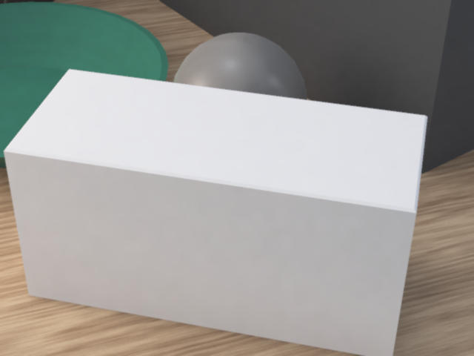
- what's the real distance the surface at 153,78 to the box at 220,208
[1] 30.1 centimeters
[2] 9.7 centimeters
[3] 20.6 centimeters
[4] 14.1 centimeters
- [4]
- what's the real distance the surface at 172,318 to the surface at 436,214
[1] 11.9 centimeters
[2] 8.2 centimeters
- [1]
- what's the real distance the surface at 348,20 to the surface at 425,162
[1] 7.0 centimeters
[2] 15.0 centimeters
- [1]
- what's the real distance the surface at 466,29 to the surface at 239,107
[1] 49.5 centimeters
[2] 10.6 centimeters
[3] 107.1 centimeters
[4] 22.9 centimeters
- [2]
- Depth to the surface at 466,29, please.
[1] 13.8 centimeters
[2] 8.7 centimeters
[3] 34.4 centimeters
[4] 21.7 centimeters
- [3]
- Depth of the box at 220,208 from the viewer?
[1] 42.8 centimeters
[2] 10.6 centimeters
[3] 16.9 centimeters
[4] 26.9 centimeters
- [4]
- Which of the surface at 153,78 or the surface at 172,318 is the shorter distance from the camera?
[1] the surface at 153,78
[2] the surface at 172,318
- [2]
